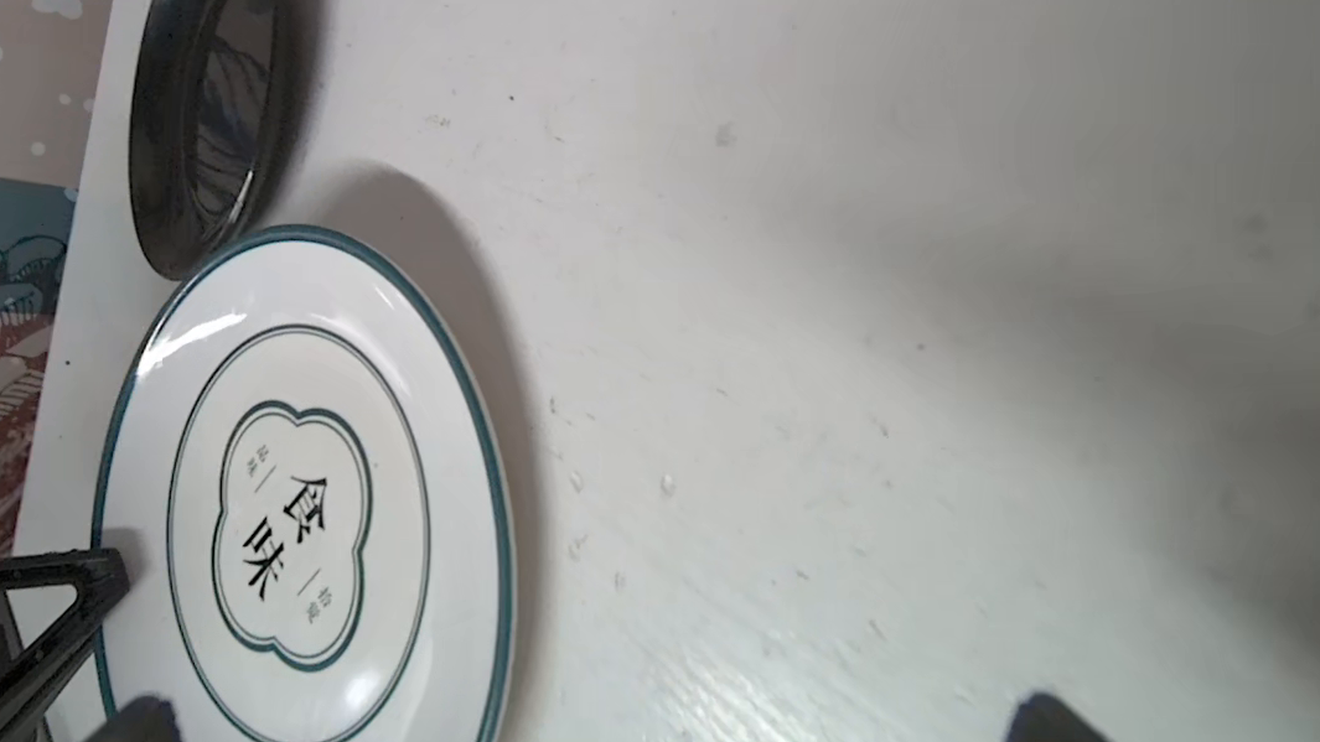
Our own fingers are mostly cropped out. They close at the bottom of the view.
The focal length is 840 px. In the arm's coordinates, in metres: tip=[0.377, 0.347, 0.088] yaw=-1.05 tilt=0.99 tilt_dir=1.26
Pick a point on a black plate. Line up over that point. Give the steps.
Black plate: at (206, 114)
Going straight down, the gripper lands at: (881, 634)
Offset right in the image ≈ -0.273 m
Offset up in the image ≈ 0.155 m
Image right, in the arm's axes = (cos(yaw), sin(yaw)) = (cos(-1.05), sin(-1.05)) = (0.498, -0.867)
Image up, in the arm's axes = (-sin(yaw), cos(yaw)) = (0.867, 0.498)
Move = offset right × image right + offset up × image up = -0.273 × (0.498, -0.867) + 0.155 × (0.867, 0.498) = (-0.002, 0.314) m
Goal = tip + move = (0.377, 0.347) + (-0.002, 0.314) = (0.375, 0.661) m
Length of the move = √((-0.002)² + 0.314²) = 0.314 m
Lined up to begin with (within 0.02 m)? 0.314 ≥ 0.02, so no
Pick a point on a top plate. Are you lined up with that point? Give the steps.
Top plate: at (305, 486)
Going straight down, the gripper lands at: (881, 634)
Offset right in the image ≈ -0.179 m
Offset up in the image ≈ 0.017 m
Image right, in the arm's axes = (cos(yaw), sin(yaw)) = (cos(-1.05), sin(-1.05)) = (0.498, -0.867)
Image up, in the arm's axes = (-sin(yaw), cos(yaw)) = (0.867, 0.498)
Move = offset right × image right + offset up × image up = -0.179 × (0.498, -0.867) + 0.017 × (0.867, 0.498) = (-0.074, 0.164) m
Goal = tip + move = (0.377, 0.347) + (-0.074, 0.164) = (0.303, 0.511) m
Length of the move = √((-0.074)² + 0.164²) = 0.180 m
Lined up (within 0.02 m)? 0.180 ≥ 0.02, so no
